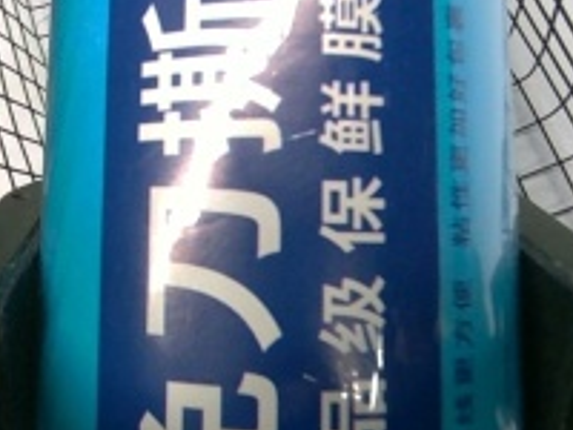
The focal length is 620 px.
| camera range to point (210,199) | 61 millimeters |
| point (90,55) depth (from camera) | 64 millimeters |
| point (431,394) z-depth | 65 millimeters |
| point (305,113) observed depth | 62 millimeters |
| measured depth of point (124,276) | 63 millimeters |
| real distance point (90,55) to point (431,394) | 49 millimeters |
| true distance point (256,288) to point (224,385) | 10 millimeters |
